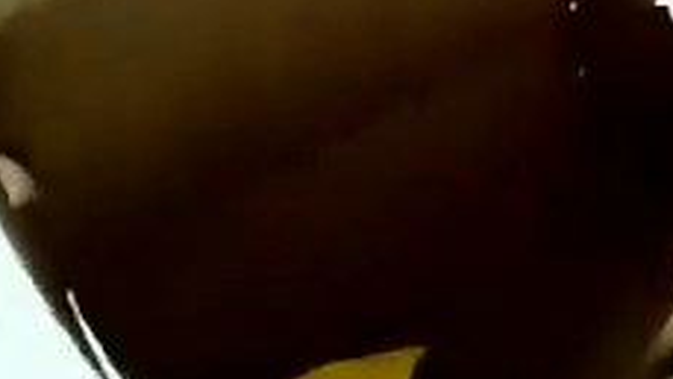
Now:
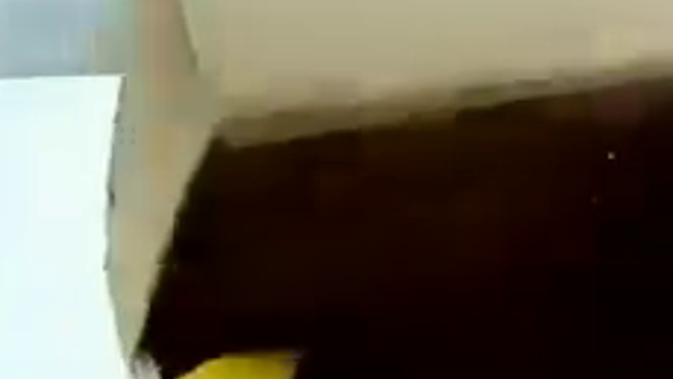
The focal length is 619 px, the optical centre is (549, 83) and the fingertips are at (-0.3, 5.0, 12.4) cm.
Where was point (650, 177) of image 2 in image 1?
[621, 20]
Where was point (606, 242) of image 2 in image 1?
[597, 100]
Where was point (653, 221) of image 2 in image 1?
[638, 66]
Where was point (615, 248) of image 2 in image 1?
[608, 104]
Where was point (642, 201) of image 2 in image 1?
[620, 49]
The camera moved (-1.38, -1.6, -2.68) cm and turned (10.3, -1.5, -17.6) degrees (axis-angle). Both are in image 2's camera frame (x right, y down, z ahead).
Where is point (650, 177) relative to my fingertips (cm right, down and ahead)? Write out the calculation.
In image 1: (621, 20)
Lens distortion: too large to triangulate
Depth by eye ≈ 30.9 cm
Right of the camera = (x − centre x) × depth ÷ focal length = (650 − 549) × 30.9 ÷ 619 = 5.0 cm
Down from the camera = (y − centre y) × depth ÷ focal length = (177 − 83) × 30.9 ÷ 619 = 4.7 cm
Offset = (right, down, depth) − fingertips = (5.0, 4.7, 30.9) − (-0.3, 5.0, 12.4) = (5.3, -0.3, 18.5) cm
Between the fingers? no
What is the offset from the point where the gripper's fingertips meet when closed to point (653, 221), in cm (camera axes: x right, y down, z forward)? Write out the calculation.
In image 1: (638, 66)
Lens distortion: too large to triangulate
Depth by eye ≈ 30.7 cm
Right of the camera ≈ 5.3 cm
Down from the camera ≈ 7.0 cm
Offset = (right, down, depth) − fingertips = (5.3, 7.0, 30.7) − (-0.3, 5.0, 12.4) = (5.6, 2.0, 18.3) cm
Between the fingers? no
